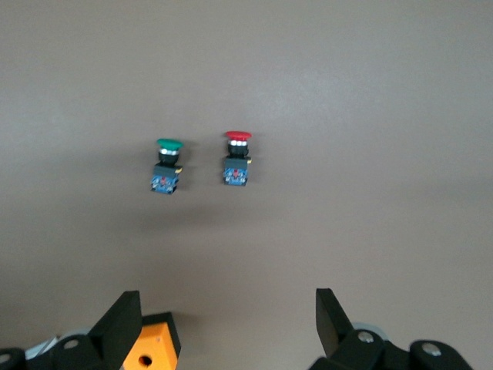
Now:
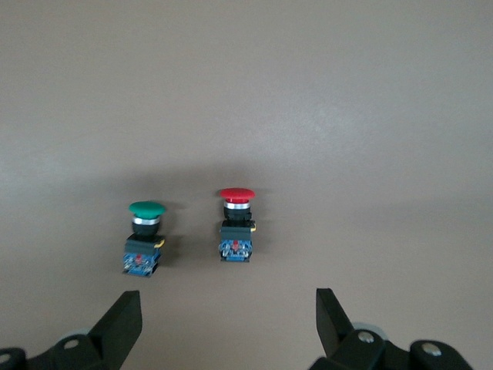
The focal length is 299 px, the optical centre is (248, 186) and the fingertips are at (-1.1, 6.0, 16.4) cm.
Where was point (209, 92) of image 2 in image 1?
[220, 55]
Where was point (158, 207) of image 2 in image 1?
[178, 143]
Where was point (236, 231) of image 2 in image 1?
[236, 162]
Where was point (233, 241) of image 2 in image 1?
[234, 169]
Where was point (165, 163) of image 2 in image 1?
[184, 109]
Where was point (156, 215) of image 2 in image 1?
[177, 147]
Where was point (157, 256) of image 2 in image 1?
[177, 180]
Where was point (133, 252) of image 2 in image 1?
[159, 175]
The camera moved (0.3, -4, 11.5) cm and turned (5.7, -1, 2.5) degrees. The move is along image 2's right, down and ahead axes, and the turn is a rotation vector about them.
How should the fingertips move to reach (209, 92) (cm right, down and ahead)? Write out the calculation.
In image 1: (220, 55)
Lens distortion: small
Without the rotation = (220, 55) rotated by (-5.7, 1, -2.5) degrees = (221, 90)
Parallax in x = 221 − 209 = 12 px
Pixels from centre = 221 − 248 = -27 px
Depth = (focal length × move right − pixels from centre × move ahead) / parallax = (299 × 0.3 − (-27) × 11.5) / 12 = (89.7 − (-310.5)) / 12 = 400.2 / 12 = 33.4 cm
Right of the camera = (x − centre x) × depth / focal length = (209 − 248) × 33.4 / 299 = -4.4 cm
Down from the camera = (y − centre y) × depth / focal length = (92 − 186) × 33.4 / 299 = -10.5 cm
Offset = (right, down, depth) − fingertips = (-4.4, -10.5, 33.4) − (-1.1, 6.0, 16.4) = (-3.3, -16.5, 17.0) cm
If I closed now, would that point be between the fingertips? no
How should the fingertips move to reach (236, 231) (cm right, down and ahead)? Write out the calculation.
In image 1: (236, 162)
Lens distortion: small
Without the rotation = (236, 162) rotated by (-5.7, 1, -2.5) degrees = (241, 192)
Parallax in y = 192 − 231 = -39 px
Pixels from centre = 192 − 186 = 6 px
Depth = (focal length × move down − pixels from centre × move ahead) / parallax = (299 × (-4) − 6 × 11.5) / (-39) = (-1196 − 69) / (-39) = -1265 / (-39) = 32.4 cm
Right of the camera = (x − centre x) × depth / focal length = (236 − 248) × 32.4 / 299 = -1.3 cm
Down from the camera = (y − centre y) × depth / focal length = (231 − 186) × 32.4 / 299 = 4.9 cm
Offset = (right, down, depth) − fingertips = (-1.3, 4.9, 32.4) − (-1.1, 6.0, 16.4) = (-0.2, -1.1, 16.0) cm
If I closed now, would that point be between the fingertips? no
